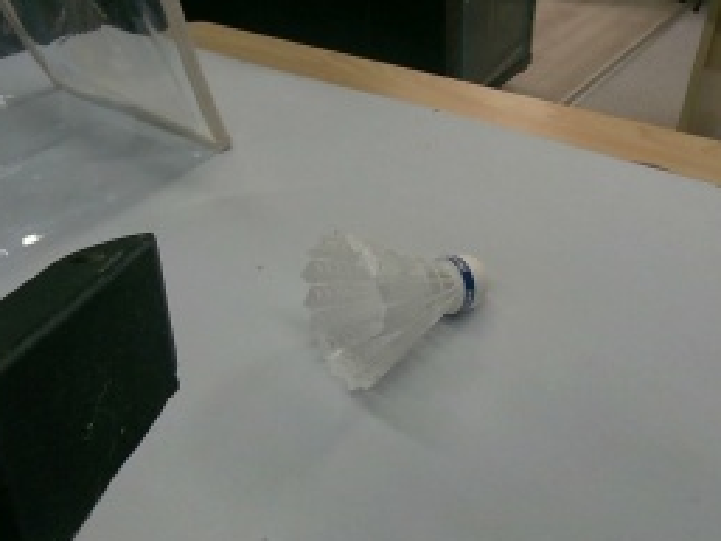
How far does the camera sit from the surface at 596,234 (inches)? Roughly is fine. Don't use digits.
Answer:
thirteen inches
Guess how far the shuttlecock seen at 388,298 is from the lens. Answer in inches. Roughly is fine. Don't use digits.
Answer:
nine inches
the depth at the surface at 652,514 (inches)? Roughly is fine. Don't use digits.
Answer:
eight inches
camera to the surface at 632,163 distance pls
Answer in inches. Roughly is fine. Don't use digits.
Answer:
fifteen inches
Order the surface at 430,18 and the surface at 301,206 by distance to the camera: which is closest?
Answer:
the surface at 301,206
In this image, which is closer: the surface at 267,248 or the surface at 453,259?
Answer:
the surface at 453,259
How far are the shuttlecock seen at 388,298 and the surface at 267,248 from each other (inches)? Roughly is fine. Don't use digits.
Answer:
five inches
